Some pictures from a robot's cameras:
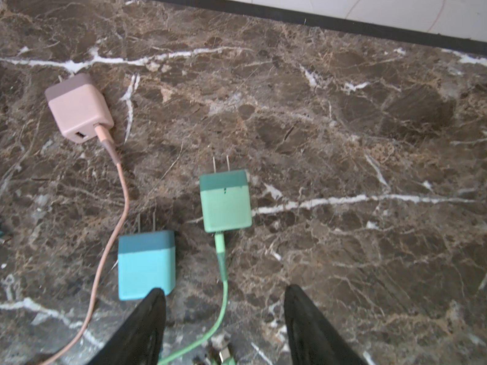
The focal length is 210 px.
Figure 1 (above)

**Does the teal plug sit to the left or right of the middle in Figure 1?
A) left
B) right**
A

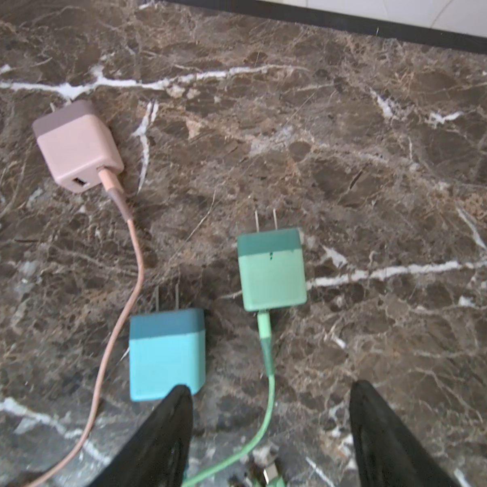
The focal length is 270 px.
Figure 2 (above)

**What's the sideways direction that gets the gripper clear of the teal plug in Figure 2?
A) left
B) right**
B

